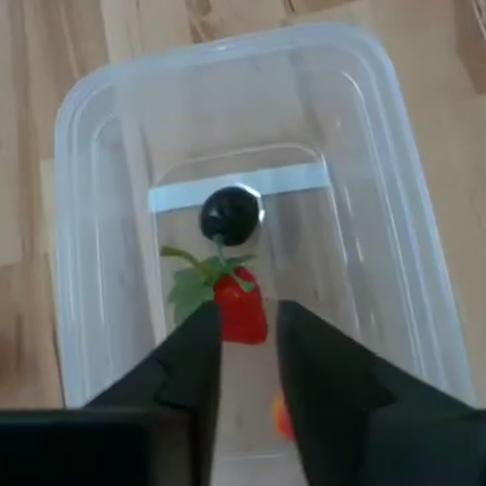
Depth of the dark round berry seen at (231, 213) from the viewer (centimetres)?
Approx. 18.1 cm
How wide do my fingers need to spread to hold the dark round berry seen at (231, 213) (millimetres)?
Approx. 25 mm
